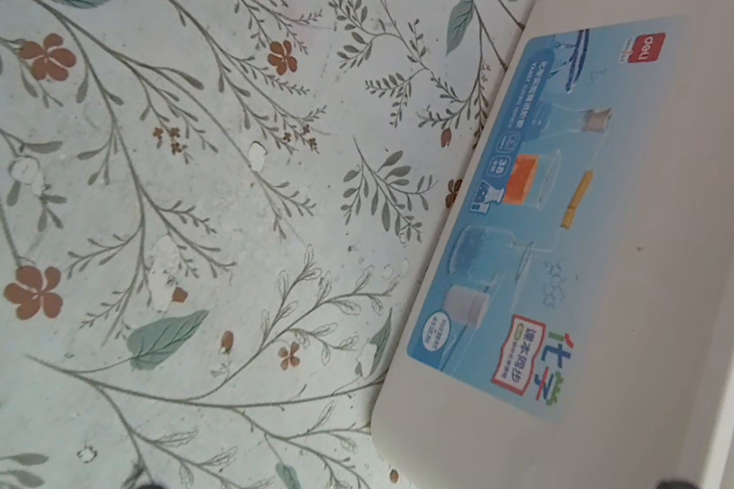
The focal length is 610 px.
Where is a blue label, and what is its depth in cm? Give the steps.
Position in the image: (512, 298)
Opposite edges: (488, 393), (608, 26)
Size in the image = √((608 − 488)² + (393 − 26)²) = 386 px
Actual size ≈ 18.0 cm
Distance from the camera = focal length × actual size / size in the image = 610 × 18.0 / 386 = 28.4 cm
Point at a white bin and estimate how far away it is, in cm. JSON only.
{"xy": [650, 328], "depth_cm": 22.1}
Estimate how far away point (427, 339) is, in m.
0.304
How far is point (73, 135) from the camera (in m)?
0.217
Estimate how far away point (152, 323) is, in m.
0.240
